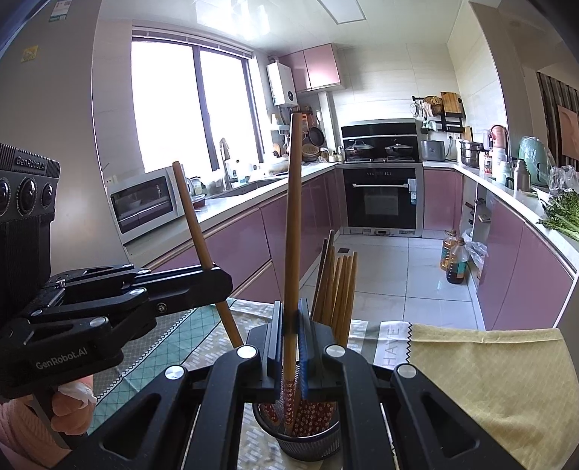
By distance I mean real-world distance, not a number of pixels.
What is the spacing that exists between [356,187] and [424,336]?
2134 millimetres

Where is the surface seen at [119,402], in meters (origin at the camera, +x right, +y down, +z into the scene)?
(-0.279, 0.266, 0.221)

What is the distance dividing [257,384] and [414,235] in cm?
244.8

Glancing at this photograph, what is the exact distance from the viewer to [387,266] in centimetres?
178.8

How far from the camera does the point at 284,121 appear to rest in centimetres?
238.2

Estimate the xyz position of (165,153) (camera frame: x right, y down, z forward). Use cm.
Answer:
(-84.4, -57.7, 136.0)

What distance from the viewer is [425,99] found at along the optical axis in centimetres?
191.1

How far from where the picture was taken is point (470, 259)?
1.28 meters

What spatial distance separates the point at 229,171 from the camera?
166.5 cm

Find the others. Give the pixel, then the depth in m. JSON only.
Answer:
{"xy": [337, 287], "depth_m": 0.197}

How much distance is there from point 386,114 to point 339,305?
2736mm

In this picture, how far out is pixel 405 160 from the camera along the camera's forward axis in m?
1.98

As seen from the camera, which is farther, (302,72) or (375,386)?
(302,72)

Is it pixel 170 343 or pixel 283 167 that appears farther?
pixel 283 167

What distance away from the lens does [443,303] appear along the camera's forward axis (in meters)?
1.24

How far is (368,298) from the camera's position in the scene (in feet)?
4.82

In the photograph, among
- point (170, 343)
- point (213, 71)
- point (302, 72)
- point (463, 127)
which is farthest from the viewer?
point (302, 72)

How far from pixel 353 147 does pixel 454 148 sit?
1204 millimetres
